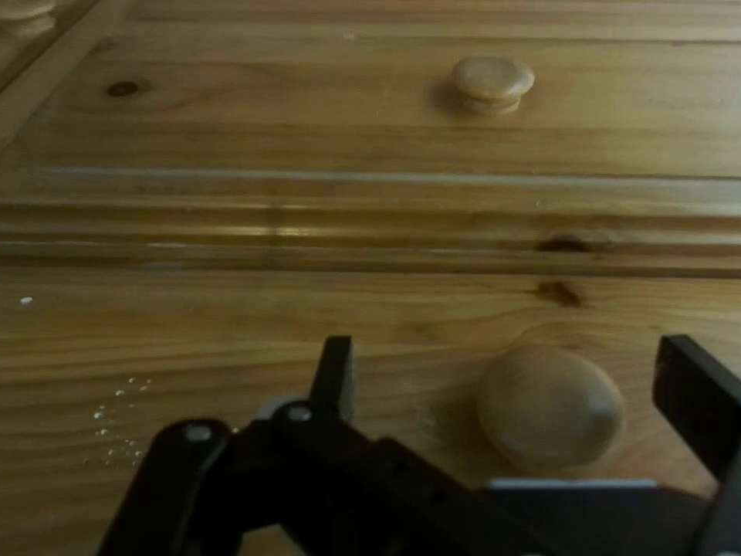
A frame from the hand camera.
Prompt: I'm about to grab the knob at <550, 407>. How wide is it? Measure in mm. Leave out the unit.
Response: 46

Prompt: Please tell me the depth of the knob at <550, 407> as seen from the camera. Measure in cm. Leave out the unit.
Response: 18.2

